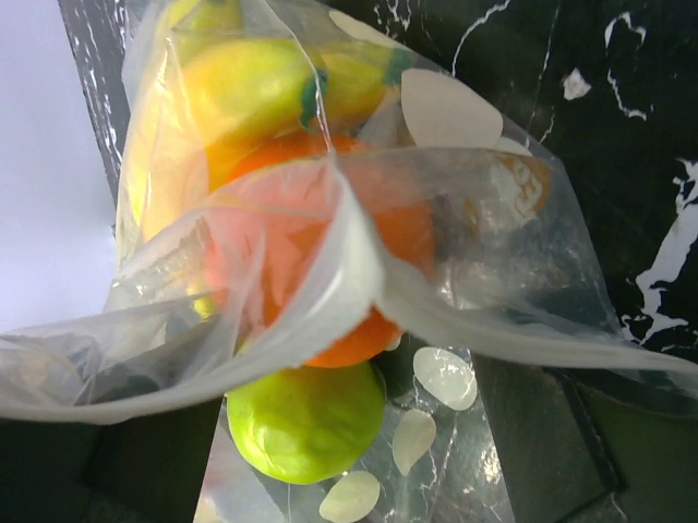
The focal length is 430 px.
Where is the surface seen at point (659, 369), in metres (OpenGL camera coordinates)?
(0.076, -0.026, -0.105)

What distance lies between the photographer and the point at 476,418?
16.9 centimetres

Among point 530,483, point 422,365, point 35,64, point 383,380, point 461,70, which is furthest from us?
point 35,64

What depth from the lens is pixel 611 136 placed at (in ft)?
0.33

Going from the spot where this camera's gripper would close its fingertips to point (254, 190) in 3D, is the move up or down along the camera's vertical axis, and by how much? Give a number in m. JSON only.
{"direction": "up", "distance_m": 0.038}

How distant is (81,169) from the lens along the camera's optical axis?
2.028ft

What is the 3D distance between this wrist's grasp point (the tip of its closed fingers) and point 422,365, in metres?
0.05

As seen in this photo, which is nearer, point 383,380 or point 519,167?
point 519,167

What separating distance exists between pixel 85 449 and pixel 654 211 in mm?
125

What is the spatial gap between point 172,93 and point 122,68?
12.21 inches

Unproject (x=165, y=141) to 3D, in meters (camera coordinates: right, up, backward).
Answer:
(-0.059, 0.039, -0.132)

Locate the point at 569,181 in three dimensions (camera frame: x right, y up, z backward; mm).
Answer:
(57, 22, -111)

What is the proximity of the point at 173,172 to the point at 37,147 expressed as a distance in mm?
592

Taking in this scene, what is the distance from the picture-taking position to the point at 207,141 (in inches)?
4.79

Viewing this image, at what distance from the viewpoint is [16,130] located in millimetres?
550

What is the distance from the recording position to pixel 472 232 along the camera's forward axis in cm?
10.9

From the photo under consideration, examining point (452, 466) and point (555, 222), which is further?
point (452, 466)

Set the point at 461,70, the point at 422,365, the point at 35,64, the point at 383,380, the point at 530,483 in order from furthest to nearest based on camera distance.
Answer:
the point at 35,64, the point at 383,380, the point at 422,365, the point at 461,70, the point at 530,483

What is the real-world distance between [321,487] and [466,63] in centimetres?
30.9

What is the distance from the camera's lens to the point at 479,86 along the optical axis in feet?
0.40

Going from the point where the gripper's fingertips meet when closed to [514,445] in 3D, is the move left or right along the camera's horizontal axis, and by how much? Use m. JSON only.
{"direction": "right", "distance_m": 0.043}

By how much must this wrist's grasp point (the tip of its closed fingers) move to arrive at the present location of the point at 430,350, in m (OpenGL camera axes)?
(0.033, -0.015, -0.027)

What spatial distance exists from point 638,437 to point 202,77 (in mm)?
130

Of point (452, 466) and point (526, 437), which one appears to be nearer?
point (526, 437)

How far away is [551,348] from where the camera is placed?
0.347 ft

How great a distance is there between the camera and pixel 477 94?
122mm

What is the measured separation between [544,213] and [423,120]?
4.1cm
